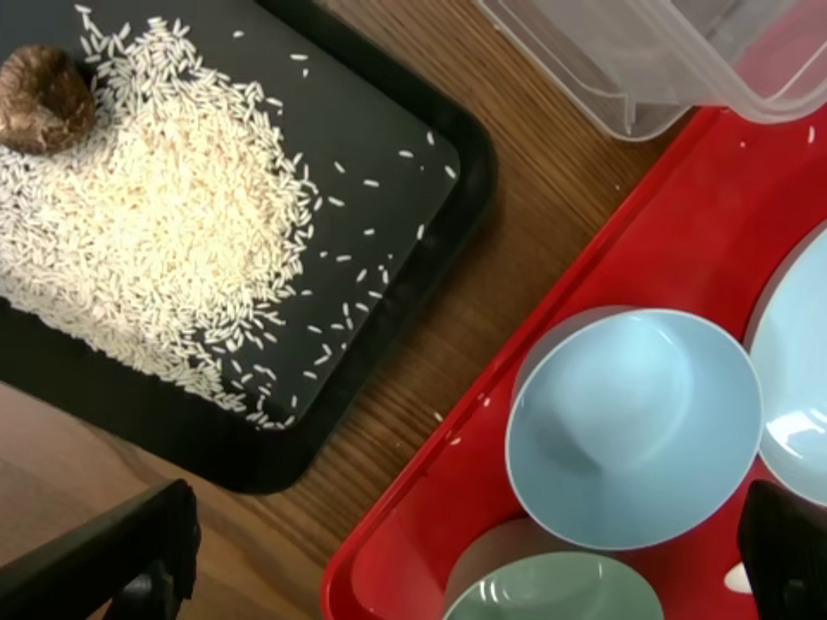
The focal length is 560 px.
Operator: Follow the gripper's pointing line: does it get within 2 inches of the light-blue bowl seen at (634,429)?
Robot: No.
Operator: how much distance between gripper fingers and the black tray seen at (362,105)
Round it. Write numbers in words.
Robot: Eight inches.
Operator: Measured only along the gripper's pointing direction, how far away from the fingertips is the light-blue bowl seen at (634,429)? Round it. Write numbers in words.
Robot: Seven inches.
